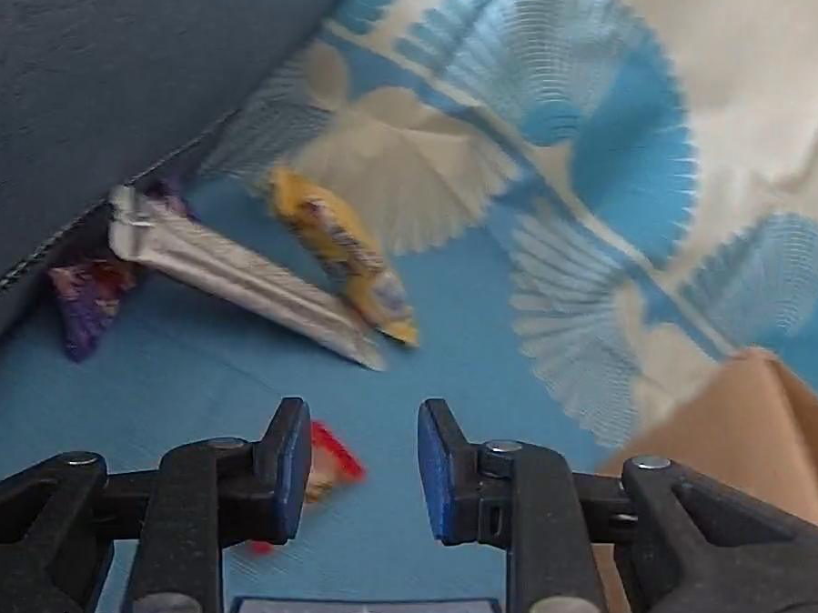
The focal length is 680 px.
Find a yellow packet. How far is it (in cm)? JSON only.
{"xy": [322, 220], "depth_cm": 32.7}
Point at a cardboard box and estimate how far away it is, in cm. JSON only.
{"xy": [756, 429], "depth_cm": 26.9}
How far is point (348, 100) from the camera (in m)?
0.433
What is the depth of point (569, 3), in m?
0.454
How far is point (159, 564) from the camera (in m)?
0.067
